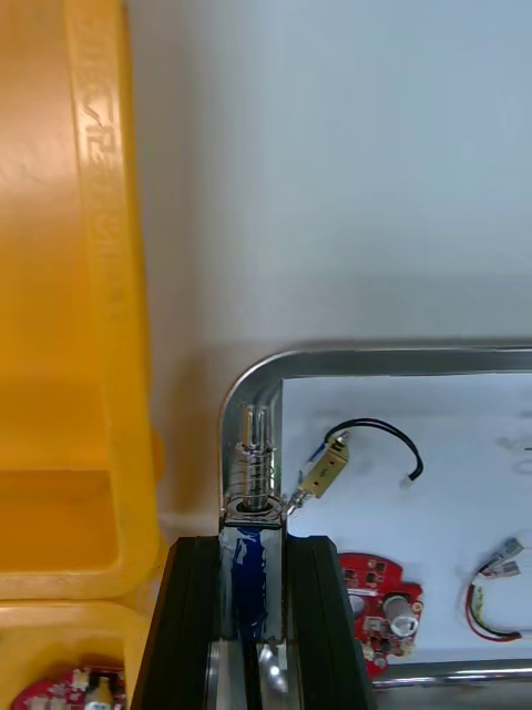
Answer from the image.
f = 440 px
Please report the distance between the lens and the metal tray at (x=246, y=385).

Roughly 19.6 centimetres.

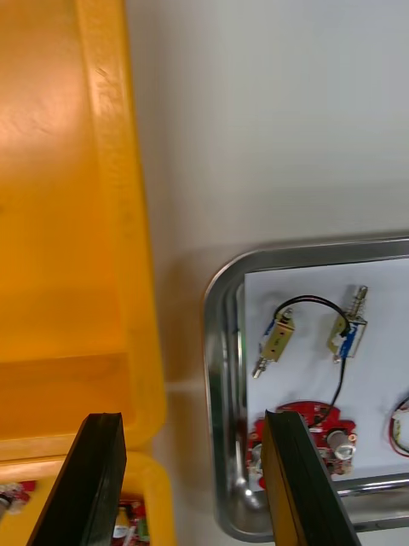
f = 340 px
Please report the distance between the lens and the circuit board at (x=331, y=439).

Roughly 26.8 centimetres.

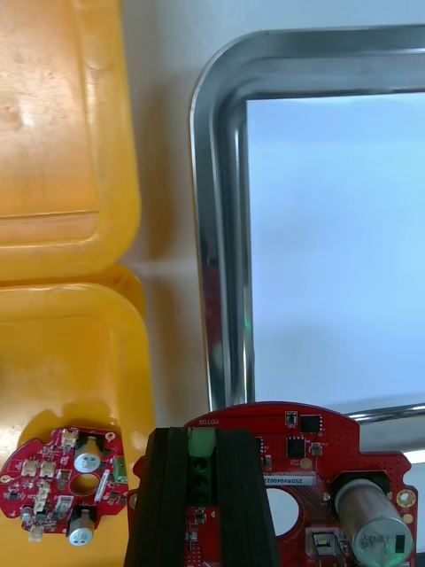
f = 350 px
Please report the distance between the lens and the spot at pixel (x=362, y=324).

Roughly 23.3 centimetres.

